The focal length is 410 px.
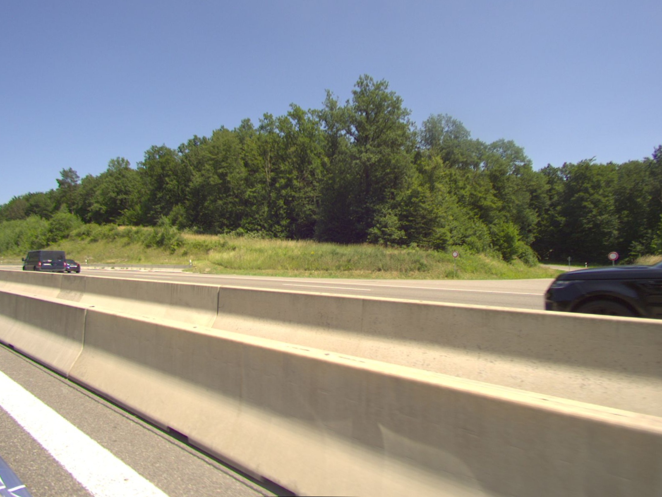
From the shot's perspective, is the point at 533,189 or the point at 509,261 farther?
the point at 533,189

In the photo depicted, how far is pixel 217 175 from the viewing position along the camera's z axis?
70.1 m

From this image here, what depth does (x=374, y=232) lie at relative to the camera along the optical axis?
48410mm

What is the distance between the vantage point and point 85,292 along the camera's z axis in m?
10.6

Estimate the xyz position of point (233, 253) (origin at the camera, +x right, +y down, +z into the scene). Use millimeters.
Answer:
(-11624, 580, 48905)

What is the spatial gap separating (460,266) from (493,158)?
35.0 m

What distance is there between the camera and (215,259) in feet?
154

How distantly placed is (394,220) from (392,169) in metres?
7.00

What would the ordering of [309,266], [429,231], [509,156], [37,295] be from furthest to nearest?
[509,156] → [429,231] → [309,266] → [37,295]

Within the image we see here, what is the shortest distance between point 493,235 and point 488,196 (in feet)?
23.1

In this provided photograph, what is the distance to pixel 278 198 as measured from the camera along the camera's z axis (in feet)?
211

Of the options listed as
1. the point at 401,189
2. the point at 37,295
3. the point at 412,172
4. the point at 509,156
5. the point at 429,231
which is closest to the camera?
the point at 37,295

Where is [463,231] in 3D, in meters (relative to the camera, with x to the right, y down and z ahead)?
(16.58, -2.10, 52.78)

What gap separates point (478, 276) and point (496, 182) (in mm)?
30826

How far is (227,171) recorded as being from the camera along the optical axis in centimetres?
7322

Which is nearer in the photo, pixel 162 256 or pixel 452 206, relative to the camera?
pixel 452 206

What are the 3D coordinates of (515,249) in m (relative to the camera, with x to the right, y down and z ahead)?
(25.56, 0.09, 58.69)

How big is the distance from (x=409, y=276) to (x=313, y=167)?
118 ft

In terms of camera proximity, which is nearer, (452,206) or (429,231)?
(429,231)

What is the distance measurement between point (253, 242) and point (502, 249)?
34069 millimetres

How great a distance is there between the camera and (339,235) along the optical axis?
180 feet

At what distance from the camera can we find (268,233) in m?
62.8

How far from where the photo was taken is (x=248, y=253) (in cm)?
4694
